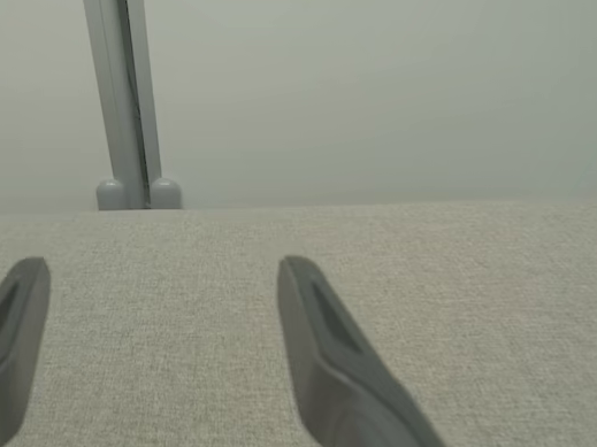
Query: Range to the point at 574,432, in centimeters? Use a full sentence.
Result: From the viewpoint of this photo, the point at 574,432 is 24.0 centimeters away.
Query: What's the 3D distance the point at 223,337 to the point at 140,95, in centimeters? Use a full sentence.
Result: Going straight from the point at 223,337 to the point at 140,95 covers 46.9 centimeters.
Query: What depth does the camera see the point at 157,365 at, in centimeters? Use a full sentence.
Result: The point at 157,365 sits 24.3 centimeters from the camera.
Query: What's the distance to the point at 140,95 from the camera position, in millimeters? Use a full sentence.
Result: The range from the camera to the point at 140,95 is 657 millimeters.
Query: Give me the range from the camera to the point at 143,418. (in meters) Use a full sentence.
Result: The distance from the camera to the point at 143,418 is 0.217 meters.
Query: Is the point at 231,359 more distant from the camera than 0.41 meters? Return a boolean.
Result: false
